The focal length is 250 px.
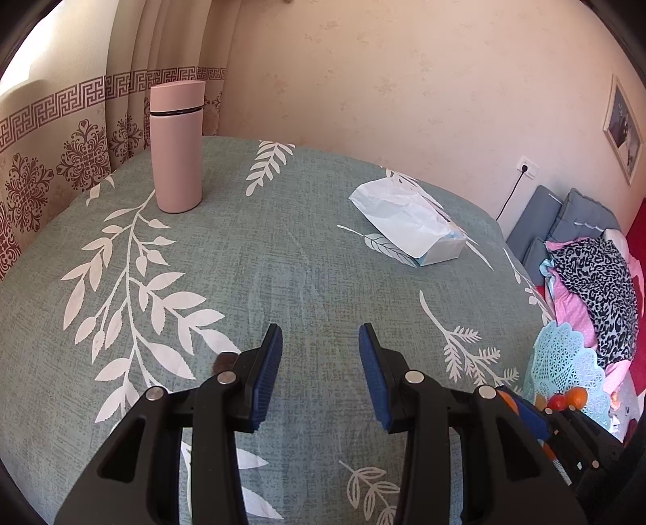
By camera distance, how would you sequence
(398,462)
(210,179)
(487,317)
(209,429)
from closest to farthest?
(209,429) < (398,462) < (487,317) < (210,179)

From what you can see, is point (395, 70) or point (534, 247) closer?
point (395, 70)

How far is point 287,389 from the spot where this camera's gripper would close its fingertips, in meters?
0.07

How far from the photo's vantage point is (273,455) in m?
0.13

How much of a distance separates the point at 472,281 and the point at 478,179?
1.04 meters

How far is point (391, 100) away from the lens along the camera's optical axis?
32.16 inches

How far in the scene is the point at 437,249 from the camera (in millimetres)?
291

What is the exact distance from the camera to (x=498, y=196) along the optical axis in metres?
1.08

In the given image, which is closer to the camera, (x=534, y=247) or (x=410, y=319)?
(x=410, y=319)

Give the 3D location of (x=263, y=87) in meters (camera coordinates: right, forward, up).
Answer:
(-0.223, 0.771, 0.705)

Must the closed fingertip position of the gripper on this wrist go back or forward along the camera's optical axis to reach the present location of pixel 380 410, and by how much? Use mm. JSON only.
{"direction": "back", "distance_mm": 56}

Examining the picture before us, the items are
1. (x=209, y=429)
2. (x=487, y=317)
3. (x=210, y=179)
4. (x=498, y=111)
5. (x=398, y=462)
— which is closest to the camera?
(x=209, y=429)

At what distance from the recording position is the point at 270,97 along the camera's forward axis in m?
0.80

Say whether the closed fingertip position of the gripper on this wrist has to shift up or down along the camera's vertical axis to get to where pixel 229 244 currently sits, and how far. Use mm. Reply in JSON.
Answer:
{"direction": "up", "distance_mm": 58}

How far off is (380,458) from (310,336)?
4.57 inches

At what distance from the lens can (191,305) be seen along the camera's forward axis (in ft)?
0.63

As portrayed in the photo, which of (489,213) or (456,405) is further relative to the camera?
(489,213)

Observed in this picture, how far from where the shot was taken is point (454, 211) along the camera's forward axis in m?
0.44

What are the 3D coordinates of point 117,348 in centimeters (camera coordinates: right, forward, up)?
(-16.3, 14.2, -6.5)

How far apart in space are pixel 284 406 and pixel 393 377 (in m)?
0.11

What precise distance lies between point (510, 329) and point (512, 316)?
3.0 cm

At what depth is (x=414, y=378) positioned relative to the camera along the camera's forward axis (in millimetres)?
75

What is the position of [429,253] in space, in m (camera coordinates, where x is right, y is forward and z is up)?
(0.136, 0.289, 0.016)

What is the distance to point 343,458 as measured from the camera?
0.13 meters

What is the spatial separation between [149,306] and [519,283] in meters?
0.53

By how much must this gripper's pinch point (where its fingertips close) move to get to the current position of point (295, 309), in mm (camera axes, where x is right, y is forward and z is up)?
(-22, 87, -3)

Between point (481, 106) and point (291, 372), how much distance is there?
1258 millimetres
